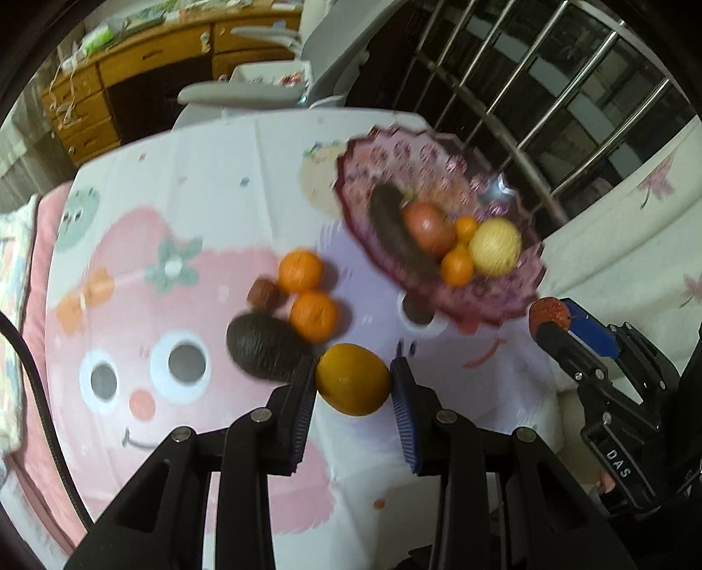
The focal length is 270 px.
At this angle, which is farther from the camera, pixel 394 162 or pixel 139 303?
pixel 394 162

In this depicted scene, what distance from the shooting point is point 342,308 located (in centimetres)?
26.9

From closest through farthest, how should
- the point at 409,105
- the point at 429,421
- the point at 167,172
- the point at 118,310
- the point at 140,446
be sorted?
the point at 429,421 < the point at 140,446 < the point at 118,310 < the point at 167,172 < the point at 409,105

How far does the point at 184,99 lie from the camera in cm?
30.7

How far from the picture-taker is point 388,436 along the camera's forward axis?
235 mm

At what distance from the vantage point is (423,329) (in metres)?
0.280

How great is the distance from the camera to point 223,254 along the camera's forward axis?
260mm

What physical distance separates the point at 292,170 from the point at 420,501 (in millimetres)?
417

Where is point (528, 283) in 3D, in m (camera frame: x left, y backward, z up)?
(-0.206, -0.263, 0.016)

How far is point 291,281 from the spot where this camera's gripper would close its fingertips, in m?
0.126

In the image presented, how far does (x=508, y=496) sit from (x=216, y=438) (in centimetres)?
9.0

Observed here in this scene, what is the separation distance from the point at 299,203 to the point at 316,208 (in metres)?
0.022

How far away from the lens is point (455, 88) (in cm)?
46.4

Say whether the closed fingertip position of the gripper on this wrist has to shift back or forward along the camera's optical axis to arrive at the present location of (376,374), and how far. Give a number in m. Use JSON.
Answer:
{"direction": "back", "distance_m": 0.022}

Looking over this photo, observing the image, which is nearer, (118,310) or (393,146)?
(118,310)

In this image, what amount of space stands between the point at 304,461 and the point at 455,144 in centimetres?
42.6

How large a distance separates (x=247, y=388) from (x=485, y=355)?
0.263 metres

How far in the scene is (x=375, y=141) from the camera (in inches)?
11.20

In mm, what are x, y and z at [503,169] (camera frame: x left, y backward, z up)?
(-315, -444, 265)

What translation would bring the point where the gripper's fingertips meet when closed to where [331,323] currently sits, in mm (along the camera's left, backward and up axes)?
(15, -98, 13)

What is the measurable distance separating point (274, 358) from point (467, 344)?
215 mm

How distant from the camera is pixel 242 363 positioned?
7.46 inches

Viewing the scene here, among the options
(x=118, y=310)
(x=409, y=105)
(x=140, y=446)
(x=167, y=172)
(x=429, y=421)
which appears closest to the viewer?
(x=429, y=421)

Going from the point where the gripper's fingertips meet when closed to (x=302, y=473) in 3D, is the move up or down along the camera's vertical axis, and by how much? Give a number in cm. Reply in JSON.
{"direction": "down", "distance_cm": 12.6}

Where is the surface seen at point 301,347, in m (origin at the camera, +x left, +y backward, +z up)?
(0.038, -0.208, -0.039)

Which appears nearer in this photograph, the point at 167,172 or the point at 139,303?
the point at 139,303

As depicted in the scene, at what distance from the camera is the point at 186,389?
208mm
